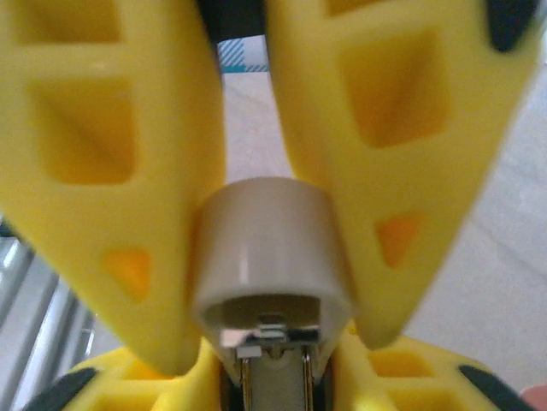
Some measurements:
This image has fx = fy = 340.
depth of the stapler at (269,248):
3.8 centimeters
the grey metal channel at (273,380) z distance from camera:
6.7 centimeters
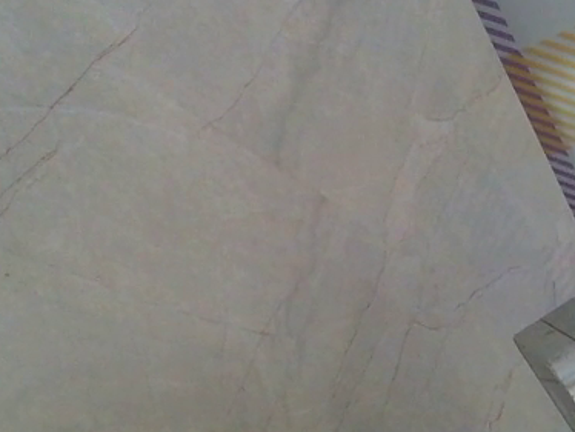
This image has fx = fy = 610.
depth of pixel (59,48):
15.2 centimeters
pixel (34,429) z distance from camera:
12.7 centimeters
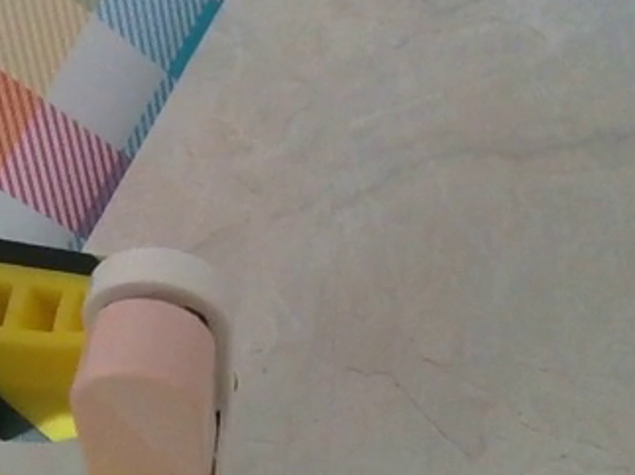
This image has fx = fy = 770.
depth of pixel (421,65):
45.2 centimeters
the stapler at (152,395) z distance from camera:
11.9 centimeters
